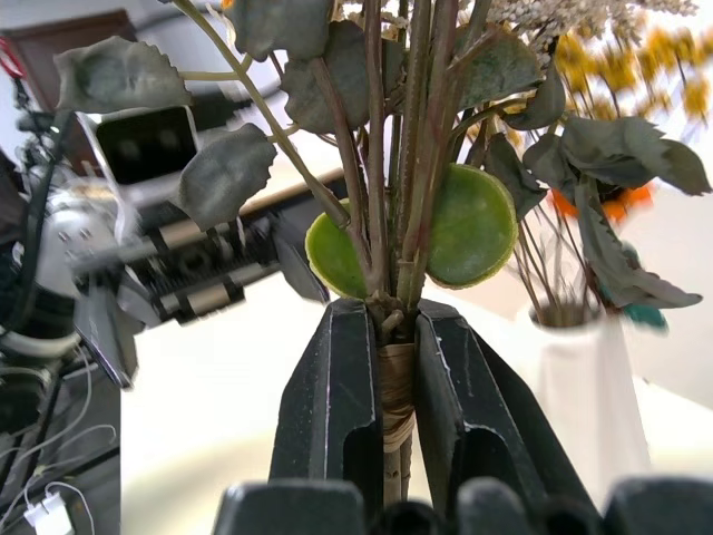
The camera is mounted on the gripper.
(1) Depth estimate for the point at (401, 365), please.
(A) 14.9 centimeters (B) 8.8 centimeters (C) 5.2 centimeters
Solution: B
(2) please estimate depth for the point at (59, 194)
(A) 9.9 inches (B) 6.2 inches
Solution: A
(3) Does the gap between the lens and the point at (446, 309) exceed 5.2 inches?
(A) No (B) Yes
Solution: A
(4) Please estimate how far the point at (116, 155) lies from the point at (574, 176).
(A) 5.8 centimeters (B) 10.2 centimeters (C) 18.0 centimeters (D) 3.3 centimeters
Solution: C
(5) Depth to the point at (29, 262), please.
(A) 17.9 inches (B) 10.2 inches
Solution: B
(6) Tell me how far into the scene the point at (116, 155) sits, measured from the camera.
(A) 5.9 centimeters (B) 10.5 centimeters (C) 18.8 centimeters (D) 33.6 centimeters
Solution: C
